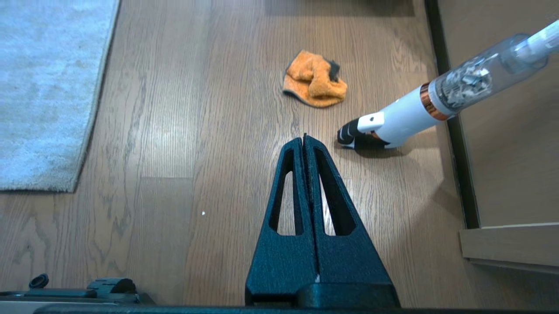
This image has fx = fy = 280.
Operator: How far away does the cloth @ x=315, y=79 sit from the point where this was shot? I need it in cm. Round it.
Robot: ~70 cm.
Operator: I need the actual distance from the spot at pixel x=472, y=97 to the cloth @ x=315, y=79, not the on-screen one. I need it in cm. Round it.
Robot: ~36 cm.
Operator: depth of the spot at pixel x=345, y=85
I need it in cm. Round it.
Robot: ~74 cm.
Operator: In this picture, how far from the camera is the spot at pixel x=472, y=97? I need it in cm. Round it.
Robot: ~44 cm.
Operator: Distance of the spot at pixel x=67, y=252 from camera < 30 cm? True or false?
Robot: False.
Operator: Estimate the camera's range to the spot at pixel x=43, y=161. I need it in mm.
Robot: ~671 mm.
